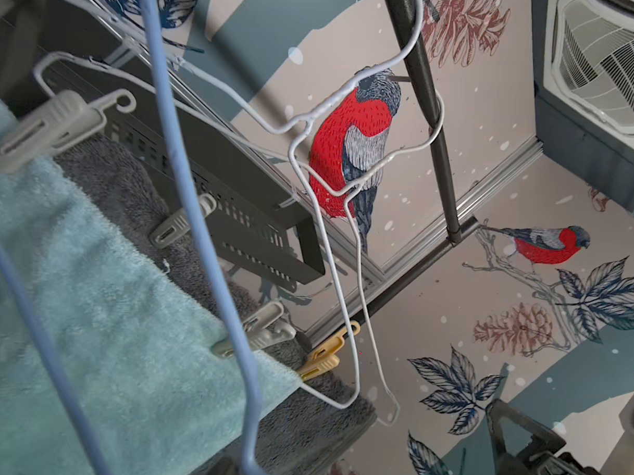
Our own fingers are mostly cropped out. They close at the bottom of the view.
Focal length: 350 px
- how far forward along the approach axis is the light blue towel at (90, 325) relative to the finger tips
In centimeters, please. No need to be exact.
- 12 cm more.
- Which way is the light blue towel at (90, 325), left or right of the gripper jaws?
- Looks like left.
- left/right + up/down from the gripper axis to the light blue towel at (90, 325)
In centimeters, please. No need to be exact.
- Go 17 cm to the left and 4 cm down.
